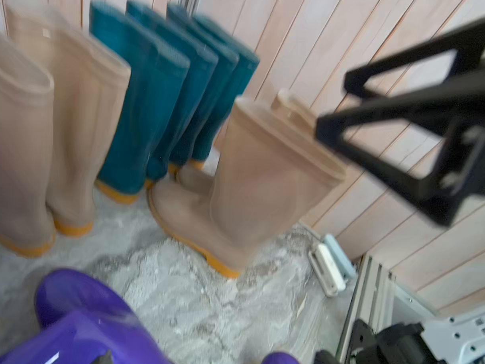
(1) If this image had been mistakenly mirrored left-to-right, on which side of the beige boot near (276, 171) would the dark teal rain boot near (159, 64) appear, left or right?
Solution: right
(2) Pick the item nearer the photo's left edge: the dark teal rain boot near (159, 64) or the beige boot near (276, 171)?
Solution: the dark teal rain boot
